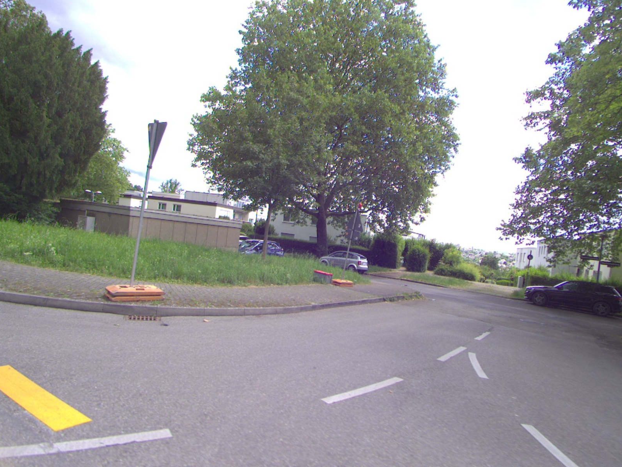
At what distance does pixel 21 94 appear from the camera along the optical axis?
15087 mm

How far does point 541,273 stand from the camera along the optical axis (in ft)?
97.1

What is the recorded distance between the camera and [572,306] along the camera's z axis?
19735 mm

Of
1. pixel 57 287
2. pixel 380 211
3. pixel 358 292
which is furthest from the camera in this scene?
pixel 380 211

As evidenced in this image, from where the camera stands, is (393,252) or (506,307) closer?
(506,307)

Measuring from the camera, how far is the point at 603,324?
600 inches

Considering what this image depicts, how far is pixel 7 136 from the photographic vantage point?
15.3 meters

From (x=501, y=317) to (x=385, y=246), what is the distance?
24.5m

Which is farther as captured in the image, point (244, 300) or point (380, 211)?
point (380, 211)

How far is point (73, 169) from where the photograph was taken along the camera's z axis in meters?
16.9

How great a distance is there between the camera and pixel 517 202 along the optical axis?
25227 millimetres

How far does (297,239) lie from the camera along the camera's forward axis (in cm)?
4937

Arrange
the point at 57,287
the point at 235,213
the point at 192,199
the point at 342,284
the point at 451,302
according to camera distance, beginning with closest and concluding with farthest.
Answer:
the point at 57,287
the point at 342,284
the point at 451,302
the point at 235,213
the point at 192,199

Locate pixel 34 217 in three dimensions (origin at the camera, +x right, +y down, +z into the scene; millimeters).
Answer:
(-12254, -663, 17930)

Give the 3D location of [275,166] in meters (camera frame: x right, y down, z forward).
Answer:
(-1.21, -2.24, 13.58)

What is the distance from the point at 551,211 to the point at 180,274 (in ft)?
68.4

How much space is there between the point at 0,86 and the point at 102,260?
10.9 m

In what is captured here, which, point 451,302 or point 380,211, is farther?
point 380,211

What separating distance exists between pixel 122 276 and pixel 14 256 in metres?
2.44

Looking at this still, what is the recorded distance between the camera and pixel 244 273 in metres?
10.7

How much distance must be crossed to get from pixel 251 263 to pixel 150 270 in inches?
156

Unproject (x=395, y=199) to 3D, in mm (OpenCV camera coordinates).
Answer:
(6640, -2526, 29784)

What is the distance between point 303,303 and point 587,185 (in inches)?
684
